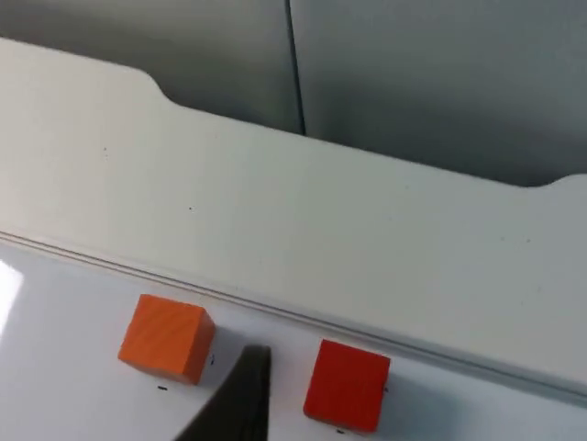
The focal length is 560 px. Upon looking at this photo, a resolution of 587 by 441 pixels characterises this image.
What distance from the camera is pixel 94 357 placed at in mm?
443

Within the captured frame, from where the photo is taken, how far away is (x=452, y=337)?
0.430 meters

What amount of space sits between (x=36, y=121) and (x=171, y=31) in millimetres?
158

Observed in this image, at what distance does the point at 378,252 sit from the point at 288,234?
7.8 cm

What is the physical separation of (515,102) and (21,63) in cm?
48.1

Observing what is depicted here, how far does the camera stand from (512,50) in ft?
1.375

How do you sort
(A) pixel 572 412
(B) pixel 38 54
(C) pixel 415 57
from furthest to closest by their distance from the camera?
(B) pixel 38 54, (C) pixel 415 57, (A) pixel 572 412

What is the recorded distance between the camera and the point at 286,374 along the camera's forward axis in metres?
0.425

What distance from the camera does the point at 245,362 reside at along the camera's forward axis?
0.346 feet

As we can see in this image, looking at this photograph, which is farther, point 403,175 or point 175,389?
point 403,175

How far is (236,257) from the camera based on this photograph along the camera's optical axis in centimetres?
47.3

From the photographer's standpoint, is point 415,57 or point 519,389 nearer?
point 519,389

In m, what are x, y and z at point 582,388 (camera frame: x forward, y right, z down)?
(0.406, 0.208, 0.109)

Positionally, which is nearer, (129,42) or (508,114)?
(508,114)

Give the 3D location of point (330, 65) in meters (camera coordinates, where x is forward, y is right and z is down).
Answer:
(0.509, 0.034, -0.155)

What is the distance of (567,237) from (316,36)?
0.266 metres

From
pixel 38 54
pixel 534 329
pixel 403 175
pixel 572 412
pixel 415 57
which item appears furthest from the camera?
pixel 38 54

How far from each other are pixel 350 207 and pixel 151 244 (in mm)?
175

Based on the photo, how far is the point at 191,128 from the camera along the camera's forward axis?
53.2 cm

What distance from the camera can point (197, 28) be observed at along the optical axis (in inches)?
21.05

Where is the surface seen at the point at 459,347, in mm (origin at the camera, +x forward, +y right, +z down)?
(425, 126, 84)

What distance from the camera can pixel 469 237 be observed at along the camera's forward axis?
1.525ft

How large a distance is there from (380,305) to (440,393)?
0.079 meters
